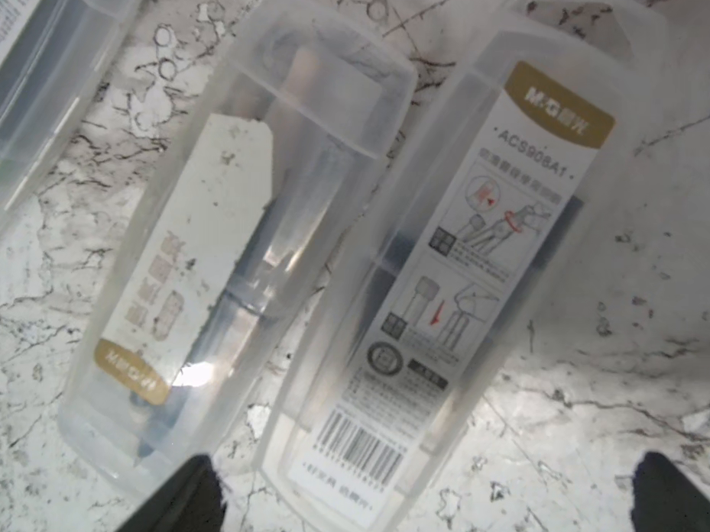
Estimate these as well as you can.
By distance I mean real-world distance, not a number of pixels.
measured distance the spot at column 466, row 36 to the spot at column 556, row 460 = 10.8 centimeters
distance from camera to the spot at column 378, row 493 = 13.5 centimeters
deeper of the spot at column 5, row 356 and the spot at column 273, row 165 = the spot at column 5, row 356
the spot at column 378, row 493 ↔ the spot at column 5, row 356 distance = 12.5 centimeters
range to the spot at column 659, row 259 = 12.1 centimeters
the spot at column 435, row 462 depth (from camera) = 13.2 centimeters
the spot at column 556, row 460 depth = 14.0 centimeters
